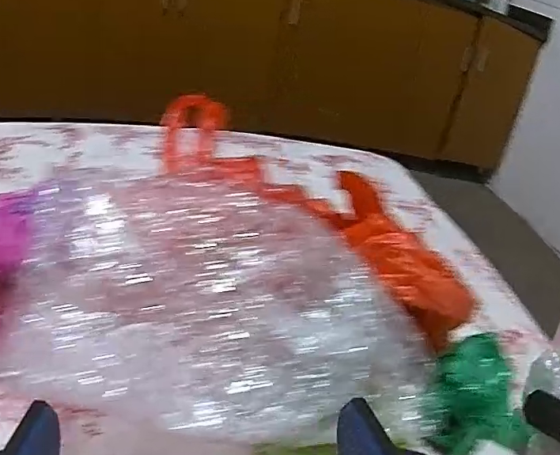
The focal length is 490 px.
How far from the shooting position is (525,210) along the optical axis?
1979mm

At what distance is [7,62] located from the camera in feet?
4.536

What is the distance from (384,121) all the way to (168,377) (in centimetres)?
183.7

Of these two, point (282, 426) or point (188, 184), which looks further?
point (188, 184)

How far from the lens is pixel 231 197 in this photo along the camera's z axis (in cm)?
22.0

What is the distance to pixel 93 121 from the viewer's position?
1.590 m

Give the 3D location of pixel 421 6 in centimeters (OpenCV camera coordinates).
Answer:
(55.6, -83.5, 165.3)

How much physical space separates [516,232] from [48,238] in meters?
1.962

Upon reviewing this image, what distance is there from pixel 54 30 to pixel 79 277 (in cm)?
151.8

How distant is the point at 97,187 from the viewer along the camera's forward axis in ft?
0.663

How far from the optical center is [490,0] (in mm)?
1914

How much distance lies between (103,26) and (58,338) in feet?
4.998

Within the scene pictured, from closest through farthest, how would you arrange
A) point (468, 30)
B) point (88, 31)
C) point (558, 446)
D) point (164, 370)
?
point (164, 370)
point (558, 446)
point (88, 31)
point (468, 30)

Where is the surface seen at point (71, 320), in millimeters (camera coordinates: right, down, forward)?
(-80, 35, 172)

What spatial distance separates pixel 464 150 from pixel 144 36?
1.406 meters

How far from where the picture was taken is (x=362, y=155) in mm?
545

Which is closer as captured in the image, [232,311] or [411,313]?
[232,311]

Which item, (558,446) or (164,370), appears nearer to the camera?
(164,370)

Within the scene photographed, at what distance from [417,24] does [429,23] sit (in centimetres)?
5.7

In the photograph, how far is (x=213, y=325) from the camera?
0.620ft

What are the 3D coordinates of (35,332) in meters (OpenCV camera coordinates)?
(-0.093, 0.039, 0.166)

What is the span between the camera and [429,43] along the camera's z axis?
1740 millimetres

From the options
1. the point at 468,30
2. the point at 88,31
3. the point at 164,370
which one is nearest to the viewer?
the point at 164,370
